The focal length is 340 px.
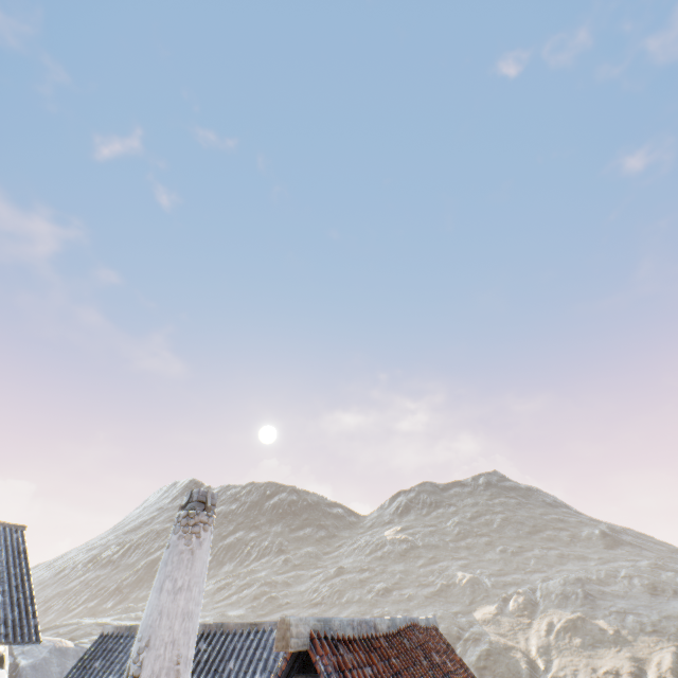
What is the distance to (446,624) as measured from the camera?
136 feet

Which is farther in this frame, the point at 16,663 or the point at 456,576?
the point at 456,576

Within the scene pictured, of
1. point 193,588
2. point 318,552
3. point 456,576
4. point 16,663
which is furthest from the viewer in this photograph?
point 318,552

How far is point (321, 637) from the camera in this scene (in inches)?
178

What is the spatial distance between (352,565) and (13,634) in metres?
70.7

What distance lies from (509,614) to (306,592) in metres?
32.5

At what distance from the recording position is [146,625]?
5.29 meters

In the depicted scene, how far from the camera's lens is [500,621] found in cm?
4169

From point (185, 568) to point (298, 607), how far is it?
61.2 metres

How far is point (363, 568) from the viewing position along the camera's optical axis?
64812mm

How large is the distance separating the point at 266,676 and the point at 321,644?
3275mm

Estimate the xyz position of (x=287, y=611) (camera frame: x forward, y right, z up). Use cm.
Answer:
(5175, -784, -4164)

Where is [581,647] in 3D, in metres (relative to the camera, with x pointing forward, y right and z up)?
(34.16, 24.39, -31.11)

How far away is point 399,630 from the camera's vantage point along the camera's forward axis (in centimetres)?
711

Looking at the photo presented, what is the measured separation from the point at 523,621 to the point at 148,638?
5285cm

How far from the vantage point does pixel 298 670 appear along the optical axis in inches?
176

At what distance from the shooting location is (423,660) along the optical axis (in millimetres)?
6812

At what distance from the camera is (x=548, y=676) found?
31.2 meters

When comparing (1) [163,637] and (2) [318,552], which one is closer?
(1) [163,637]

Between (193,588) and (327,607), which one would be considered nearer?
(193,588)

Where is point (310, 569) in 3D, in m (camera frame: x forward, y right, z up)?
(71.12, -5.89, -48.34)

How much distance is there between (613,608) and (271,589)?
5050 cm

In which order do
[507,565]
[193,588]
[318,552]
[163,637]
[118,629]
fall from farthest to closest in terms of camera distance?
1. [318,552]
2. [507,565]
3. [118,629]
4. [193,588]
5. [163,637]
